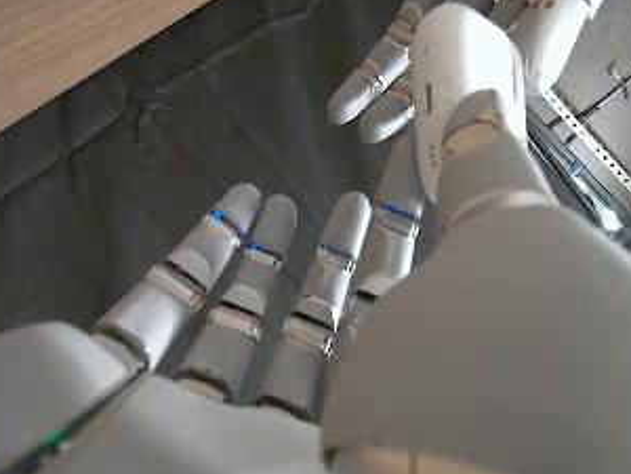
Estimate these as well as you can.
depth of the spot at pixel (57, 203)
The depth is 51.0 centimetres.
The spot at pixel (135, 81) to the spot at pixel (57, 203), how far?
It comes to 19.2 centimetres.
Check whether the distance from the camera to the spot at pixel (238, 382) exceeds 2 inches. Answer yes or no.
yes
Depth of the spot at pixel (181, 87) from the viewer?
Maybe 65.8 centimetres.
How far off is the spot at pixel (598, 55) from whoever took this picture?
178.6 centimetres, roughly.
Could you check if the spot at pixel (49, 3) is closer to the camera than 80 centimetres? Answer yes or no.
yes
